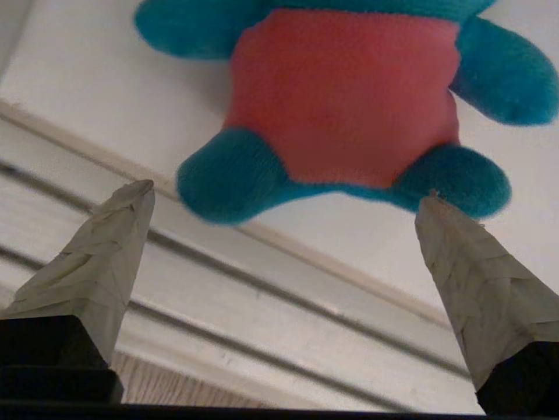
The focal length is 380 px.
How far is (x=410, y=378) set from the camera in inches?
10.22

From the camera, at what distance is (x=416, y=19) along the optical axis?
0.453 feet

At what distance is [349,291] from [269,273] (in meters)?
0.05

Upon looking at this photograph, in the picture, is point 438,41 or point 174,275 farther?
point 174,275

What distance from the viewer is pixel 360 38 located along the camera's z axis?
0.455 ft

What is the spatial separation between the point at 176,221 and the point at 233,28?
10.3 cm

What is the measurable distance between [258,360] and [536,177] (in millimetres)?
203

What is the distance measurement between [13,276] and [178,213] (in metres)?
0.10

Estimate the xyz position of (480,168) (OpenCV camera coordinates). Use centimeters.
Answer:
(7.5, -1.6, 14.8)

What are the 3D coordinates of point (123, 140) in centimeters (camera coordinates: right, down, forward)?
(-8.0, -3.5, 18.8)

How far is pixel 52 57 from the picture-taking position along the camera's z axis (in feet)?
0.56

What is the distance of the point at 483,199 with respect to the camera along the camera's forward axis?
0.481ft

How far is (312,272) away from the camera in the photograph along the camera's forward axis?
0.23 m

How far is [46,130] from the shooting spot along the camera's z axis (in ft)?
0.59

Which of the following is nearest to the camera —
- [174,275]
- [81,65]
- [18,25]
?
[18,25]

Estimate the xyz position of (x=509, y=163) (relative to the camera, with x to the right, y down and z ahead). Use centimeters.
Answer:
(13.6, -2.7, 23.5)

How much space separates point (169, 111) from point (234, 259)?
88mm

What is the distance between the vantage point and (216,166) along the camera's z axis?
139mm

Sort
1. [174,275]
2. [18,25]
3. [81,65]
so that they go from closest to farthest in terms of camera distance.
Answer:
[18,25] → [81,65] → [174,275]

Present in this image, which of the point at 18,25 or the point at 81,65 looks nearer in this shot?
the point at 18,25

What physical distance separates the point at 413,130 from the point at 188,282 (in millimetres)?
141

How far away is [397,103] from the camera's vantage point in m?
0.15
